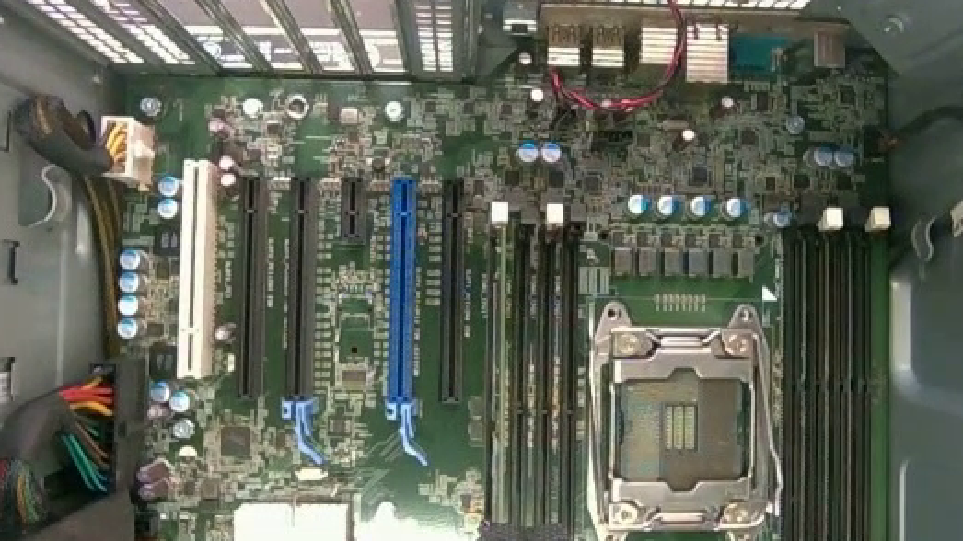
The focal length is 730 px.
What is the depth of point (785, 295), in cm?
30.9
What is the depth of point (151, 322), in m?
0.297
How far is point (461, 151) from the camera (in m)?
0.306
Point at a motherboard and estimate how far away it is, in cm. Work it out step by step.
Location: (413, 306)
Opposite edges: (152, 369), (885, 358)
Span in pixels = √((885 − 152)² + (369 − 358)²) = 733 px
True span ≈ 30.7 cm
Distance from the camera = focal length × true span / span in pixels = 730 × 30.7 / 733 = 30.6 cm
